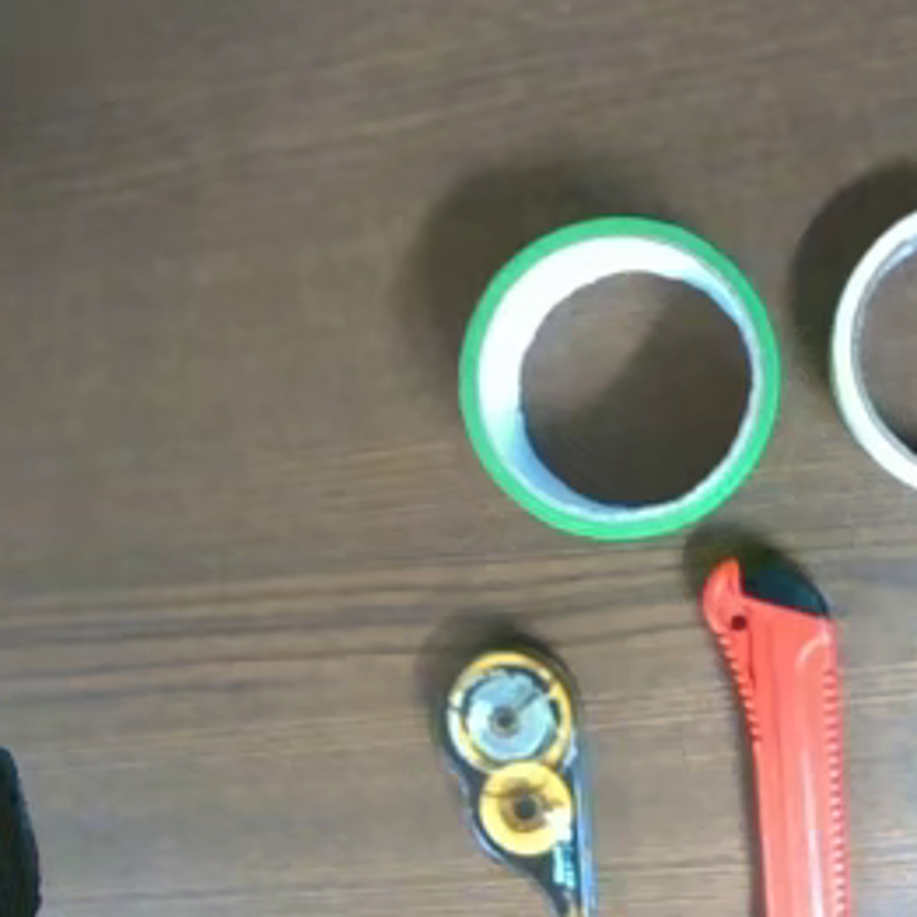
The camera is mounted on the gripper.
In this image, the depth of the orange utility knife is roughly 0.339 m.
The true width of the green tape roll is 0.088 m.
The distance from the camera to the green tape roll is 0.322 m.
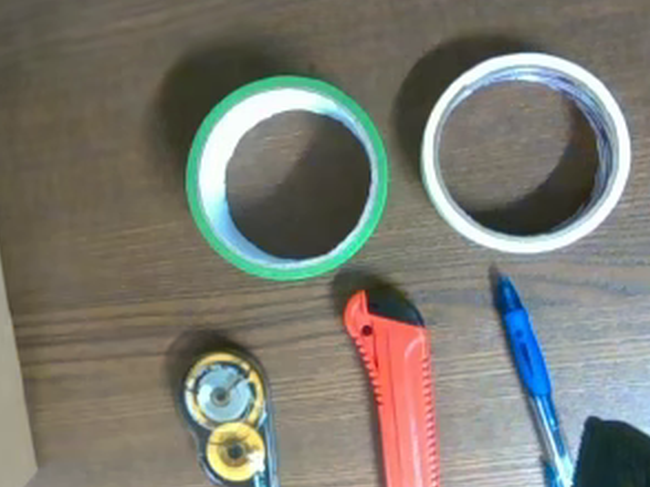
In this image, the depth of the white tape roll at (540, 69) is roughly 0.331 m.
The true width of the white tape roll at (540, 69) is 0.090 m.
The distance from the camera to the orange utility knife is 0.339 m.
